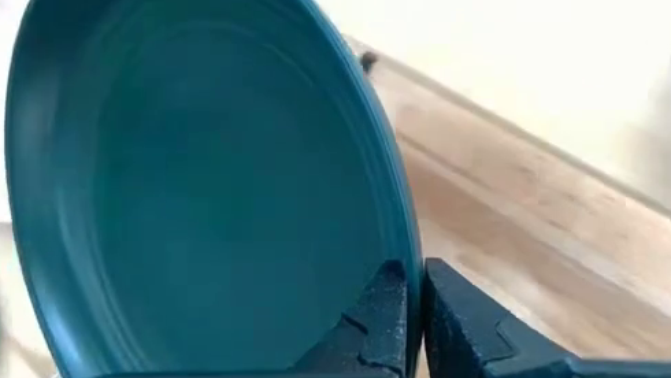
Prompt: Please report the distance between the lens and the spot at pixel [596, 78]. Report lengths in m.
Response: 0.307

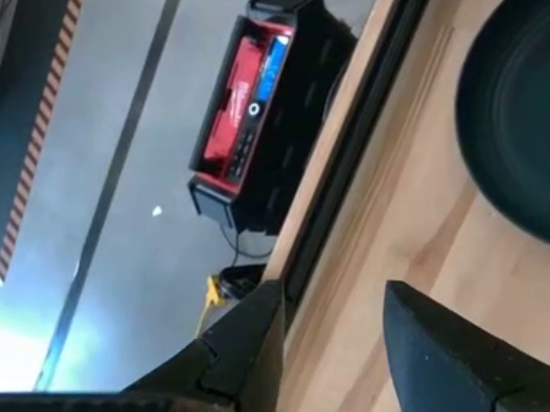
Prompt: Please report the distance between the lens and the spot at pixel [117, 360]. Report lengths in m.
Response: 1.808

